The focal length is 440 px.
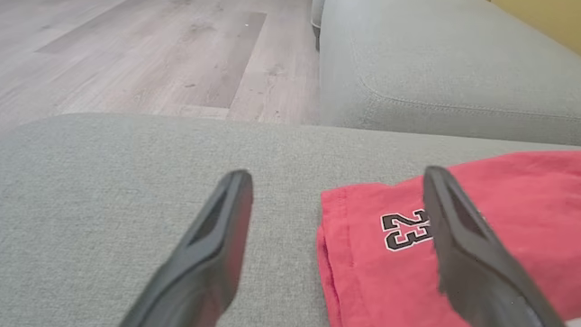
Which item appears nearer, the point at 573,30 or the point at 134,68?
the point at 573,30

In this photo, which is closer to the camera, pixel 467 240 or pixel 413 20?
pixel 467 240

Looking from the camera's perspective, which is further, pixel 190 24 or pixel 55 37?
pixel 190 24

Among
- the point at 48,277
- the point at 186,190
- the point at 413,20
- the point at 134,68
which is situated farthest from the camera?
the point at 134,68

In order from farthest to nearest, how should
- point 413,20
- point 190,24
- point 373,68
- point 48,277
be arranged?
point 190,24, point 413,20, point 373,68, point 48,277

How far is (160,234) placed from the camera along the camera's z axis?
0.306m

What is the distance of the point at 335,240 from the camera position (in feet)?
0.927

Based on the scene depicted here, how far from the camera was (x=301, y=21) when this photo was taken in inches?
90.61

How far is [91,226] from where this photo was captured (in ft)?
1.028

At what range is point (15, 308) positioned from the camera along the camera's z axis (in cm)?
25.5

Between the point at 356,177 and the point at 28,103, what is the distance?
1.204m

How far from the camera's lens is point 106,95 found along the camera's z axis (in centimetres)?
134.7

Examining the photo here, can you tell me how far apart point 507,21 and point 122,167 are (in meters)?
1.062

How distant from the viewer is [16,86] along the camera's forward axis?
134.7cm

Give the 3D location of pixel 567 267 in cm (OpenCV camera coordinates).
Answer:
(14.7, 5.6, 22.2)

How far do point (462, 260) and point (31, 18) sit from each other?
89.82 inches

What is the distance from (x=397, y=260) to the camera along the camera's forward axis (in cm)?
26.1

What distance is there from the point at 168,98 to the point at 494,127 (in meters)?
1.002

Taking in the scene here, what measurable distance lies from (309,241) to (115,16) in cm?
207.8

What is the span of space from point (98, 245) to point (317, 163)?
0.604 ft

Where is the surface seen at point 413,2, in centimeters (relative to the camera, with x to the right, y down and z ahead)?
(33.3, -43.6, 114.3)

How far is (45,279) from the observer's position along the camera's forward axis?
10.74 inches

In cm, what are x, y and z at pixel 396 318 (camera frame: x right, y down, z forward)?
(5.8, 8.5, 24.0)
